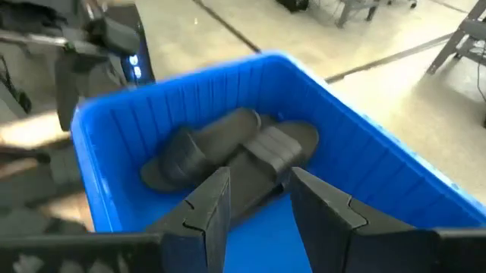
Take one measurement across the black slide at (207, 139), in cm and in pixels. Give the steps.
True span ≈ 25.0 cm
Edges: (153, 188), (243, 108)
Span in pixels = √((243 − 153)² + (188 − 108)²) = 120 px
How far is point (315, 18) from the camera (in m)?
3.313
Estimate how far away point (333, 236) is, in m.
0.070
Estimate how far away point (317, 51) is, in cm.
274.2
